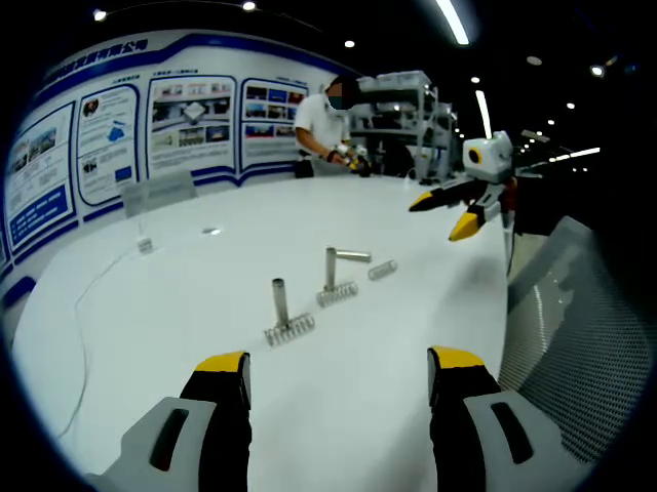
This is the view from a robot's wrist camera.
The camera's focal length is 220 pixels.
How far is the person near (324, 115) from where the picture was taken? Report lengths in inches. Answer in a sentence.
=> Along the camera's viewing axis, the person near (324, 115) is 48.7 in out.
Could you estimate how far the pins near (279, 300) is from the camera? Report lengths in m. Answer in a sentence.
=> The pins near (279, 300) sits 0.198 m from the camera.
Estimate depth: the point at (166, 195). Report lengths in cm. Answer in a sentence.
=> The estimated depth of the point at (166, 195) from the camera is 81.1 cm.
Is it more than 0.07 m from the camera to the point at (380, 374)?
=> Yes
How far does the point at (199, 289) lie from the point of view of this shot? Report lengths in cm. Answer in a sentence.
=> The range from the camera to the point at (199, 289) is 26.5 cm.
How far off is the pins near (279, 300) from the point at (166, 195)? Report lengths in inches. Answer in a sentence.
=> The pins near (279, 300) lies at a distance from the point at (166, 195) of about 40.8 in.
